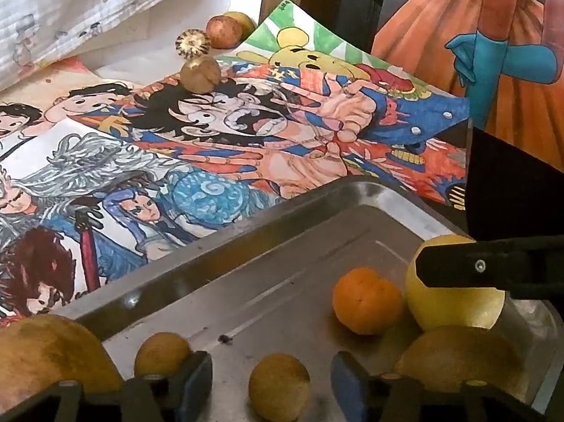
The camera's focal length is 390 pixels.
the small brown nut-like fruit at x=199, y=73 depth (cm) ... 38.7
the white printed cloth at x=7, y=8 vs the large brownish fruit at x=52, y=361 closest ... large brownish fruit
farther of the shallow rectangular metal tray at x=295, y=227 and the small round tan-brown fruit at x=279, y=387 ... shallow rectangular metal tray
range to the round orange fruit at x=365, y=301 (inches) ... 7.4
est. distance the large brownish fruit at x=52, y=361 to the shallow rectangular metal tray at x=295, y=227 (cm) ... 16.9
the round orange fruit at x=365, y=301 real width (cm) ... 3.7
